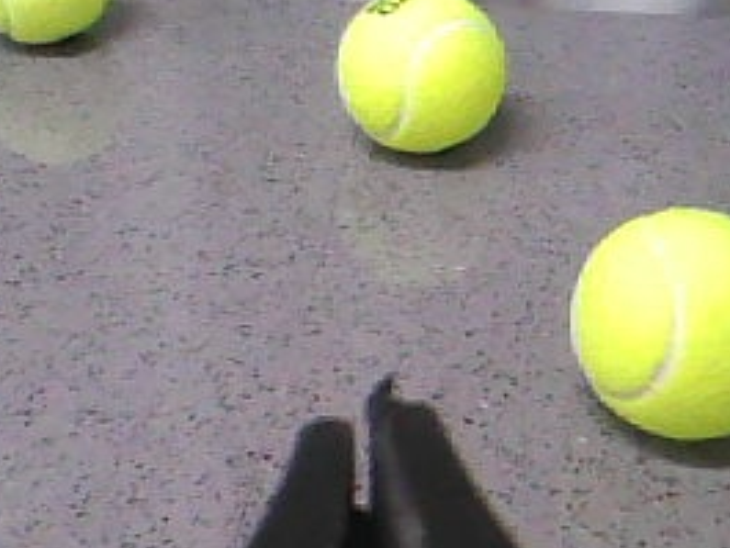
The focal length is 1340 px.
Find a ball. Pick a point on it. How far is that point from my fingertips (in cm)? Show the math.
Where the fingertips would meet: pixel (373, 511), depth ≈ 11.7 cm
Ball: pixel (690, 304), depth ≈ 36.6 cm
Forward = object depth − fingertip depth = 36.6 − 11.7 = 24.9 cm
Right of the fingertips ≈ 8.7 cm
Down from the fingertips ≈ 1.1 cm
Straight-line distance = √(forward² + right² + down²) = √(24.9² + 8.7² + 1.1²) = 26.4 cm
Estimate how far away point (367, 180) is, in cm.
52.9
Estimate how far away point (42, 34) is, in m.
0.62
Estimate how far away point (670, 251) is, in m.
0.38
